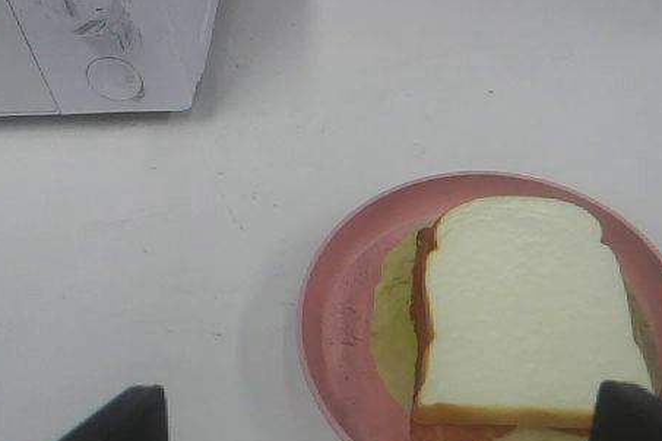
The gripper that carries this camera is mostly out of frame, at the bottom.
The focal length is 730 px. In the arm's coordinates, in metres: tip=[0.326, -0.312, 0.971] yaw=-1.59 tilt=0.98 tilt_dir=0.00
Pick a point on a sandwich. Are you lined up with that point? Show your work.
Sandwich: at (525, 314)
Going straight down, the gripper lands: below the picture
Gap right in the picture ≈ 0.074 m
Gap up in the picture ≈ 0.137 m
Picture right, in the arm's axes = (cos(yaw), sin(yaw)) = (cos(-1.59), sin(-1.59)) = (-0.019, -1.000)
Picture up, in the arm's axes = (-sin(yaw), cos(yaw)) = (1.000, -0.019)
Move = gap right × picture right + gap up × picture up = 0.074 × (-0.019, -1.000) + 0.137 × (1.000, -0.019) = (0.136, -0.077) m
New position = tip + move = (0.326, -0.312) + (0.136, -0.077) = (0.462, -0.389) m
Length of the move = √(0.136² + (-0.077)²) = 0.156 m
Lined up (within 0.02 m)? 0.156 ≥ 0.02, so no
